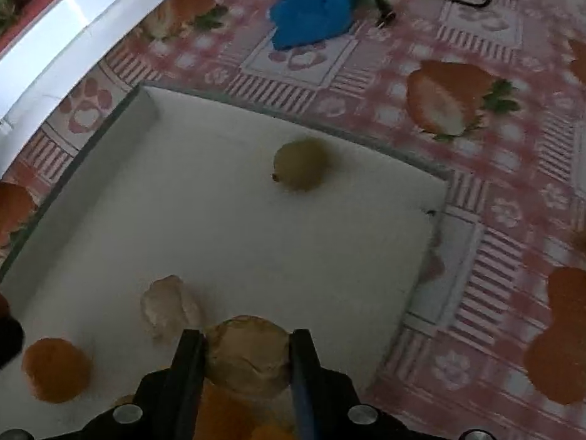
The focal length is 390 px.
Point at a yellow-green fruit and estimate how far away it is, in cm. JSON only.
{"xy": [299, 162], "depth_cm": 20.0}
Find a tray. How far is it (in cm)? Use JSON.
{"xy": [171, 190], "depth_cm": 23.5}
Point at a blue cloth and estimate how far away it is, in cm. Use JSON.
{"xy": [313, 9], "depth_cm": 27.2}
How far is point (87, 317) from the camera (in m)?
0.211
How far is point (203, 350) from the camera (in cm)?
11.1
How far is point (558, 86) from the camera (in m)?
0.204
